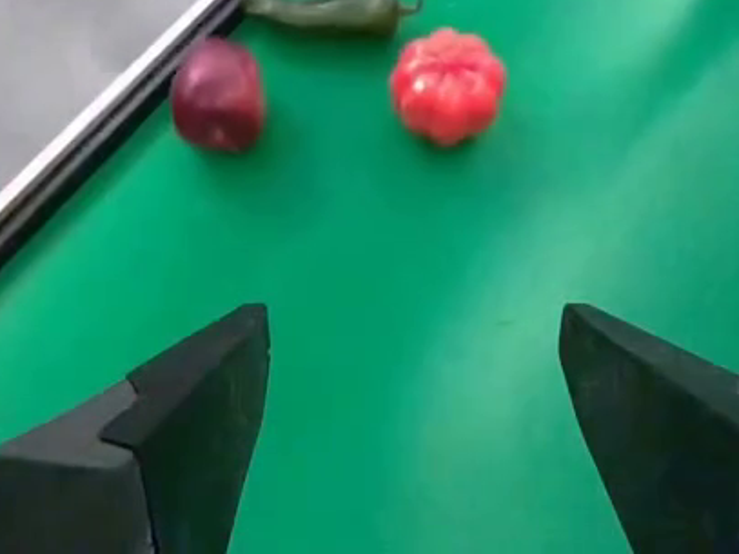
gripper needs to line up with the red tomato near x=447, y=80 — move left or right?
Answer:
right
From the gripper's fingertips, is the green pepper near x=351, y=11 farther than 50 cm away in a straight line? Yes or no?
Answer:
no
